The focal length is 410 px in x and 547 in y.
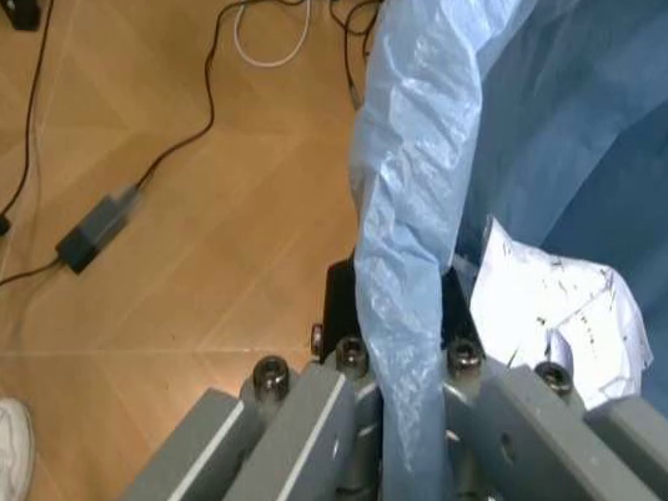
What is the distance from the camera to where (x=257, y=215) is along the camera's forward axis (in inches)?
36.20

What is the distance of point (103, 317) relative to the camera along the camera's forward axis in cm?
82.3

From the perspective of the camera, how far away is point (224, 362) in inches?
31.74

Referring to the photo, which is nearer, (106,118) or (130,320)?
(130,320)

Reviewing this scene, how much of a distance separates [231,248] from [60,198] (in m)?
0.380

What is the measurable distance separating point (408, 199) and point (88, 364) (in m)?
0.864

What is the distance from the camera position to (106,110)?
0.987 metres

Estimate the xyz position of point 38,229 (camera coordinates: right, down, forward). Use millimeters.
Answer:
(-617, -33, 878)

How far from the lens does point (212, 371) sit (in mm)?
800

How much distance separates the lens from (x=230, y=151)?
3.184 feet

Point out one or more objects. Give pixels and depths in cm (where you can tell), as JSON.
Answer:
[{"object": "crinkled light-blue bag", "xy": [579, 101]}, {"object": "power adapter", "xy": [93, 230], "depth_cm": 85.0}]

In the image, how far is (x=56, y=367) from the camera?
0.787 metres

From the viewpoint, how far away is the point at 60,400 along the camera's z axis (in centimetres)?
76.8

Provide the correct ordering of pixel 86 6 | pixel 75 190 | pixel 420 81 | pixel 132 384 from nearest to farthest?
pixel 420 81, pixel 132 384, pixel 75 190, pixel 86 6

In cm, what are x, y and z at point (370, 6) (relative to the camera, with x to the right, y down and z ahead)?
(10.9, -52.6, 116.6)

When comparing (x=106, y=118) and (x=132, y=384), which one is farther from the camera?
(x=106, y=118)

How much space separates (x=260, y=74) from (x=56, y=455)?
0.751m

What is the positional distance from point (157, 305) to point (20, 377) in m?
0.252
